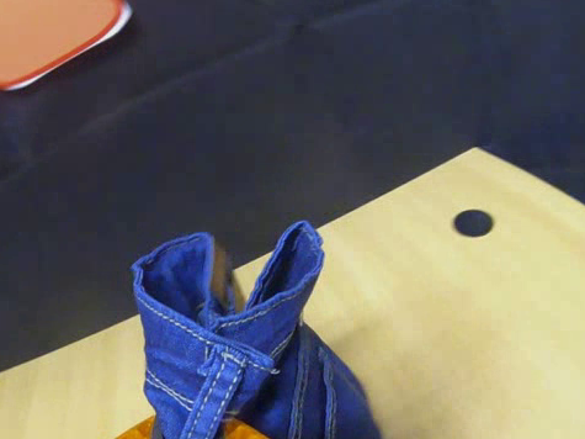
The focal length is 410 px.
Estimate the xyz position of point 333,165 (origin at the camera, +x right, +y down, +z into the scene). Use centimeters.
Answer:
(5.1, -7.3, 47.3)

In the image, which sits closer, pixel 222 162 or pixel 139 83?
pixel 139 83

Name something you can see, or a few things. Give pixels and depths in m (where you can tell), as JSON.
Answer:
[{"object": "light wooden table", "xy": [533, 377]}, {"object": "stitched waistband", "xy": [225, 340], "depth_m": 0.115}]

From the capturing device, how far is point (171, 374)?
11.8 centimetres

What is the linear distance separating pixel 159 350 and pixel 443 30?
0.493 m

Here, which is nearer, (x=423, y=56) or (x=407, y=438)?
(x=407, y=438)

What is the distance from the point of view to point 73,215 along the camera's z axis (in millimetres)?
372

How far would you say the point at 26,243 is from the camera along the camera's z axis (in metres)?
0.368

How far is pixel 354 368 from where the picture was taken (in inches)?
13.72

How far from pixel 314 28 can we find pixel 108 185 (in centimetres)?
28.0

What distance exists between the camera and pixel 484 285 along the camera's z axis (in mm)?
380

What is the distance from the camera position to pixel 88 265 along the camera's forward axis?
1.382 ft

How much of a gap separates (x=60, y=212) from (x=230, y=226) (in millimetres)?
199

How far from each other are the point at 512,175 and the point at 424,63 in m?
0.220

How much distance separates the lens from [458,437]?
0.834 ft

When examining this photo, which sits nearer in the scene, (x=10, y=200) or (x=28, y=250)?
(x=10, y=200)

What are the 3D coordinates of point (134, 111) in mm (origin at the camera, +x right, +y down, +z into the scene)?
(-141, -118, 335)

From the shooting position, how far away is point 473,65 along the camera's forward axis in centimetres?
46.1
